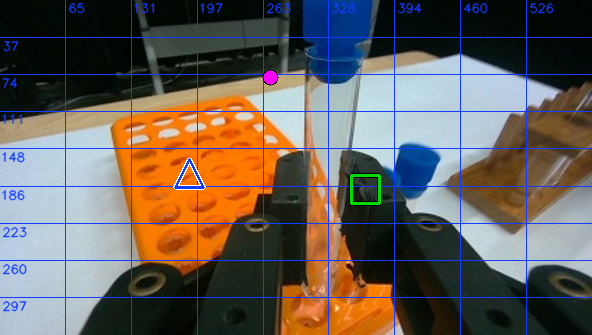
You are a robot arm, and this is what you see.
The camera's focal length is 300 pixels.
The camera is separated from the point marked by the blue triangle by 21.0 centimeters.
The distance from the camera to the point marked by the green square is 8.2 centimeters.
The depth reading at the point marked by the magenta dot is 52.2 centimeters.
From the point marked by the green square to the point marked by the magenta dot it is 47.3 centimeters.
